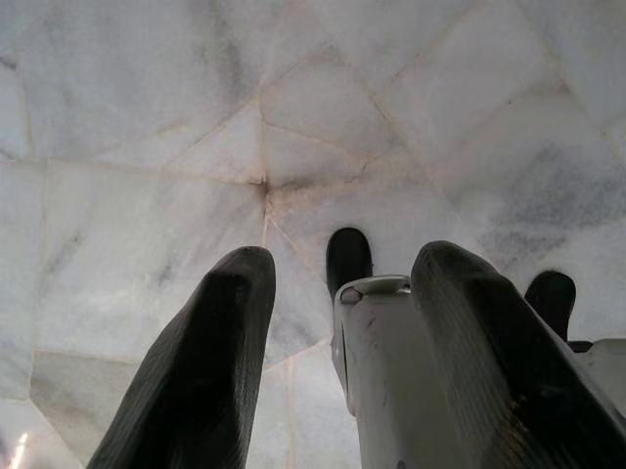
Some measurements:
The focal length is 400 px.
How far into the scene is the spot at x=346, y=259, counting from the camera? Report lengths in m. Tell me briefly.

0.620 m, roughly.

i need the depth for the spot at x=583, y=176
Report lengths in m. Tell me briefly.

The spot at x=583, y=176 sits about 0.635 m away.

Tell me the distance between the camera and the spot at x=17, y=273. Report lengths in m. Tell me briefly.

It's roughly 0.683 m from the lens.

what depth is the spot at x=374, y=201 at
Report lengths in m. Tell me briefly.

0.644 m or so.

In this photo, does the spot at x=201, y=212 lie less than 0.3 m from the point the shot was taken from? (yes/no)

No

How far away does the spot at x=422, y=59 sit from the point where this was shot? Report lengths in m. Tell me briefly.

About 0.633 m from the camera.

